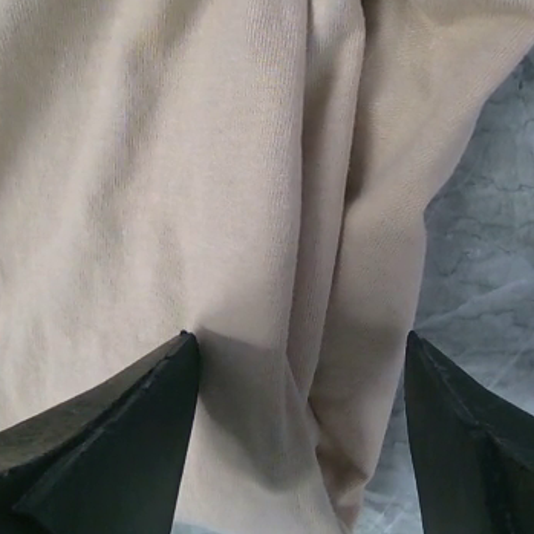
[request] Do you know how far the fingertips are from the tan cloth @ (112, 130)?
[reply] ~0.073 m
